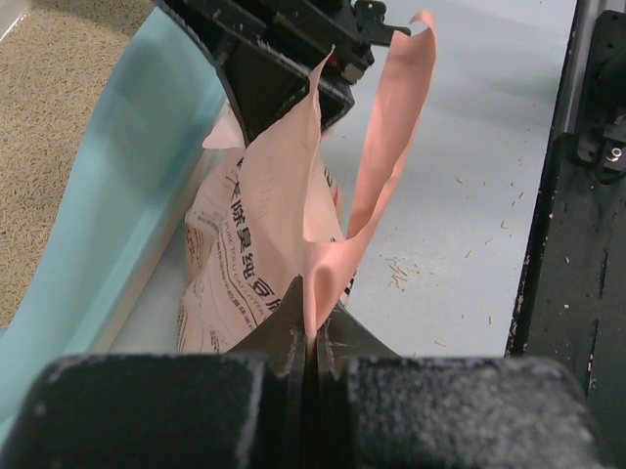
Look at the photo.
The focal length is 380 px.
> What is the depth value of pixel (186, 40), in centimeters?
Pixel (186, 40) sits about 27.6 cm away.
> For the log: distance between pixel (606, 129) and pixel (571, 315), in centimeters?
20.3 cm
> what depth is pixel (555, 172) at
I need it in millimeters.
It's roughly 401 mm from the lens.
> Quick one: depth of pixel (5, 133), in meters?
That's 0.402 m.
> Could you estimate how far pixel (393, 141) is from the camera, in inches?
Close to 4.1 in.
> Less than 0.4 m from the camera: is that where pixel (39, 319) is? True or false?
True
